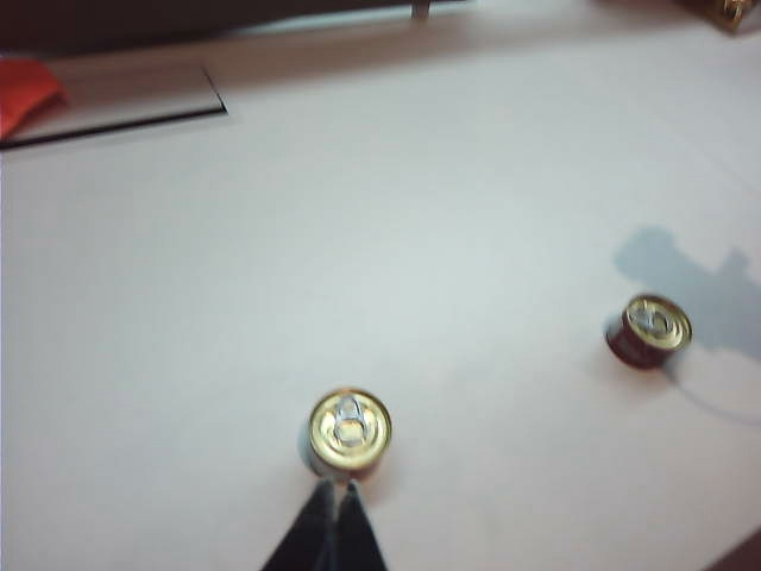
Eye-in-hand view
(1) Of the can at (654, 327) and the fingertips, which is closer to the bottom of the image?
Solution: the fingertips
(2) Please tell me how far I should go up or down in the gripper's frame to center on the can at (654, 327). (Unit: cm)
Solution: down 16.0
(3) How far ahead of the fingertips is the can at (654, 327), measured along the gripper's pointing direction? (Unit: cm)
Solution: 30.2
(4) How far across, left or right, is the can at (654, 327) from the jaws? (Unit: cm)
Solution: right 21.8
